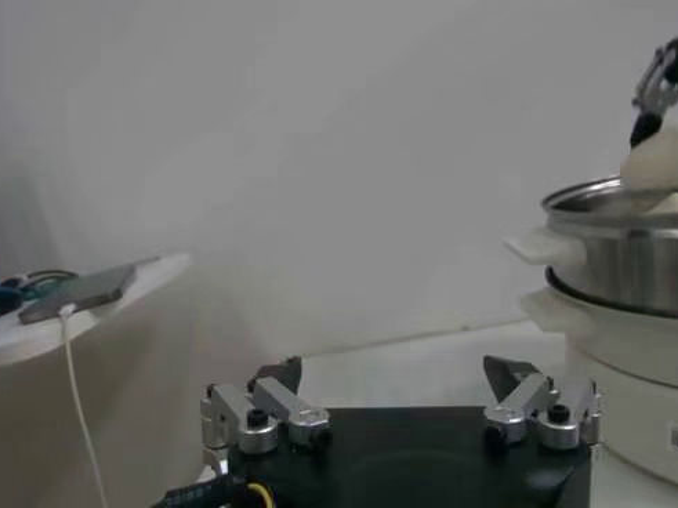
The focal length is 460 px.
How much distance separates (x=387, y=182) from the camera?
0.689m

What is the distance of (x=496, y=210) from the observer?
2.234 ft

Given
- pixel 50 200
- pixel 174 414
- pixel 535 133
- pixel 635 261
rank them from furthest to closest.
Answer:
pixel 174 414 → pixel 50 200 → pixel 535 133 → pixel 635 261

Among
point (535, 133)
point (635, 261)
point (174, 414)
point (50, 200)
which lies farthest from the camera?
point (174, 414)

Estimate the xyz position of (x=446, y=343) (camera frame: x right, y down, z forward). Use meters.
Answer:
(0.166, 0.136, 0.688)

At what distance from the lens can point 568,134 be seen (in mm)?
647

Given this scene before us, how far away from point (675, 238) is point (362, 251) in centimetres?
47.1

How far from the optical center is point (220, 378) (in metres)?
0.785

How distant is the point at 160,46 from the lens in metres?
0.679

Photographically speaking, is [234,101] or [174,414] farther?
[174,414]

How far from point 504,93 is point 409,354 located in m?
0.406

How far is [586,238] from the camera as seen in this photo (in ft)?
1.108

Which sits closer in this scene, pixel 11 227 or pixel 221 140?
pixel 221 140

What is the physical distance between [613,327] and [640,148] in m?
0.186

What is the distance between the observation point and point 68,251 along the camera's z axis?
759 millimetres

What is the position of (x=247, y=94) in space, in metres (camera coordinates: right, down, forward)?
(-0.133, -0.234, 0.681)

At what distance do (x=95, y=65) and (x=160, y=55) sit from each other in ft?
0.328

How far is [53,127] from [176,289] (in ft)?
1.000

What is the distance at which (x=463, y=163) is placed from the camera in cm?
67.2

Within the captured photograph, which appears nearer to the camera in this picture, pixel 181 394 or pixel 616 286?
pixel 616 286

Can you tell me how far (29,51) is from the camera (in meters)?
0.699

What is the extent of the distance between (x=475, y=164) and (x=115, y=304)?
1.666 feet

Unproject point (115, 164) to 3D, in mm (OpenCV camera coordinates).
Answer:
(-343, -137, 722)
